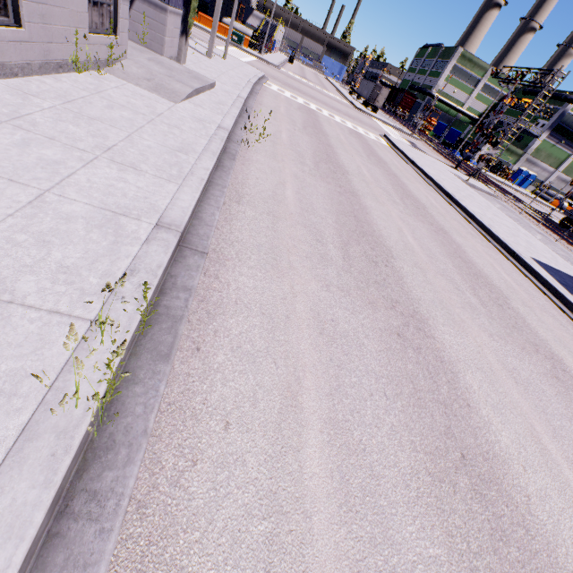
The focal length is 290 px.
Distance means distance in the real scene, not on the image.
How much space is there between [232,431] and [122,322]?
1379mm

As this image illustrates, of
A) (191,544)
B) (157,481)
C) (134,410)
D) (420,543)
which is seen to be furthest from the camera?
(420,543)

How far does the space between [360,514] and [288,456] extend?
0.76 meters

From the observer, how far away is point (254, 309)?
12.3 feet

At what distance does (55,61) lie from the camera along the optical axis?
6047 millimetres

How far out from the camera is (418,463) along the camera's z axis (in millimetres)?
3039

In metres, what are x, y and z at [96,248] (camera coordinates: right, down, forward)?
(-2.06, -0.41, 3.11)

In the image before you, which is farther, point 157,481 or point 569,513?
point 569,513

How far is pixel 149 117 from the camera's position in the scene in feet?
21.3

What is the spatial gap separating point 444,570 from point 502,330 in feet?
17.3

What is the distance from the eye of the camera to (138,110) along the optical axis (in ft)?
21.4

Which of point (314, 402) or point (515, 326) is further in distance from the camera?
point (515, 326)

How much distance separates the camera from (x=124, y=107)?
6.30 m

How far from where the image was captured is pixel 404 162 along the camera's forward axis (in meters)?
19.2

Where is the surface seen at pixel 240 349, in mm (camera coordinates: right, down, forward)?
(-516, 707, 3207)

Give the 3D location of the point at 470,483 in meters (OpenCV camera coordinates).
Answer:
(2.00, 2.13, 3.11)

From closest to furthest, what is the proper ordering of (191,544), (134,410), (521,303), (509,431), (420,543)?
(191,544) → (134,410) → (420,543) → (509,431) → (521,303)

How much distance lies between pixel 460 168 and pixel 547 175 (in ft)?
135

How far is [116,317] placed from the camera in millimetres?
2584

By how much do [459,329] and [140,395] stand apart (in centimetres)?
552

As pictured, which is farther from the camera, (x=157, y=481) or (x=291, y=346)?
(x=291, y=346)

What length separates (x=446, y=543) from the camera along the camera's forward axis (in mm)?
2557

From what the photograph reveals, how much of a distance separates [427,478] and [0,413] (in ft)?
12.0
